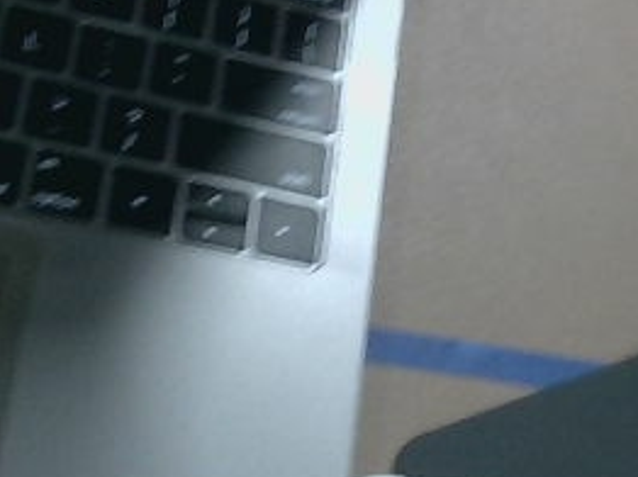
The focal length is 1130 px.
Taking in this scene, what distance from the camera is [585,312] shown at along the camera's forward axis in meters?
0.317

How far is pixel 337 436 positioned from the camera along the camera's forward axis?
279 mm

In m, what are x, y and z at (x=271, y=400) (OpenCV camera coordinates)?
(-0.012, 0.040, 0.278)

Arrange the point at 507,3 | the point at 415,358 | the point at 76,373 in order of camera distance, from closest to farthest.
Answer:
the point at 76,373
the point at 415,358
the point at 507,3

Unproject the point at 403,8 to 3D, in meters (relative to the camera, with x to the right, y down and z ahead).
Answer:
(0.024, -0.065, 0.328)

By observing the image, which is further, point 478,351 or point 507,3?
point 507,3

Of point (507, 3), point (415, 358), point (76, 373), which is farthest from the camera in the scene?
point (507, 3)

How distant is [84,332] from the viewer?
0.271 metres

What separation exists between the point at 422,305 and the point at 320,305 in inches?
1.23

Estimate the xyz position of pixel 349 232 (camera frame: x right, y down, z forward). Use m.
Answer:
(0.008, -0.001, 0.298)

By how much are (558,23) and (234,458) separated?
0.548 ft

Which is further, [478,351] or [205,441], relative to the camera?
[478,351]

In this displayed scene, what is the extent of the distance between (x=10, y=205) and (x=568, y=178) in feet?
0.512

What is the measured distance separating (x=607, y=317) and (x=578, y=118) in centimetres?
6.1

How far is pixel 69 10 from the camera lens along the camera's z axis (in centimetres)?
29.8

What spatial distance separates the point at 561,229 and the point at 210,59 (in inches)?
4.29

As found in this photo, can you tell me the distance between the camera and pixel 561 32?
13.58 inches

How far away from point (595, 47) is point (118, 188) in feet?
0.503

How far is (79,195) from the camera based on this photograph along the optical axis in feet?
0.924

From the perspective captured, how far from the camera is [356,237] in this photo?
0.298 metres

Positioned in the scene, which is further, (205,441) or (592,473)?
(592,473)

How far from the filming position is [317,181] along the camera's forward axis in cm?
30.0

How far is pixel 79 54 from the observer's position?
294mm
